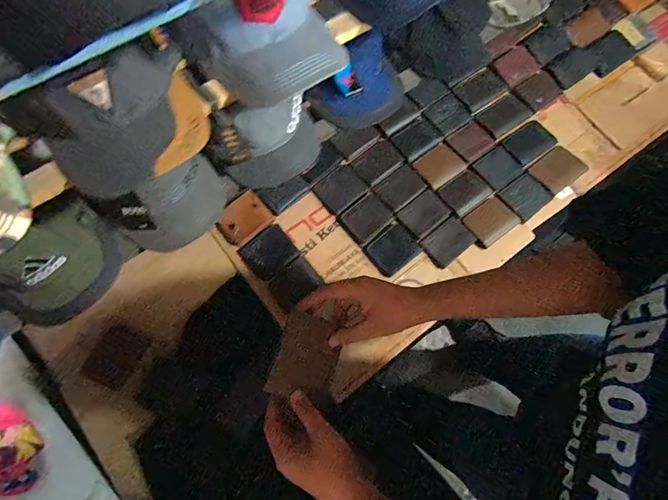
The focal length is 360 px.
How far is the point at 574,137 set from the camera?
37.14 inches

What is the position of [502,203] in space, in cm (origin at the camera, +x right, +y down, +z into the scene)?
(41.8, -11.5, 88.2)

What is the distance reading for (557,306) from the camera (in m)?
0.79

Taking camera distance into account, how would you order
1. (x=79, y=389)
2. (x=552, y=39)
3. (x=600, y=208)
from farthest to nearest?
1. (x=552, y=39)
2. (x=600, y=208)
3. (x=79, y=389)

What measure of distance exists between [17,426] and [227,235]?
18.99 inches

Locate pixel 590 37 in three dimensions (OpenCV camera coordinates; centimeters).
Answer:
(72.8, -60.5, 100.8)

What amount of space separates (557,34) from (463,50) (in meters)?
0.41

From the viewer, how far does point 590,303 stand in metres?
0.80

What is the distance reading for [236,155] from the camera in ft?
1.92

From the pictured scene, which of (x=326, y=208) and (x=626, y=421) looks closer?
(x=626, y=421)

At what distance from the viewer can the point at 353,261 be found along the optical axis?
2.768 feet

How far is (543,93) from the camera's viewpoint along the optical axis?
3.232ft

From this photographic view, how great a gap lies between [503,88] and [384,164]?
414 millimetres

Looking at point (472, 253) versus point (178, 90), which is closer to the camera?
point (178, 90)

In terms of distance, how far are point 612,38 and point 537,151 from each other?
1.480 feet

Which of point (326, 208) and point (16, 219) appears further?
point (326, 208)

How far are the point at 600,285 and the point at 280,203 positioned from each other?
76.6 centimetres

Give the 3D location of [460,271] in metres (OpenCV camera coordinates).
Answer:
(0.301, 0.051, 0.848)

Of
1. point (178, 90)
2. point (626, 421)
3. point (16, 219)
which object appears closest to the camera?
point (626, 421)

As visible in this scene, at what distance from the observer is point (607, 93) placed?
3.287 feet

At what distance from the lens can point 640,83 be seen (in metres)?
1.01

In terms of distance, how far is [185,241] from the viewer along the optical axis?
0.61m

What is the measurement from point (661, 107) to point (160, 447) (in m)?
1.58
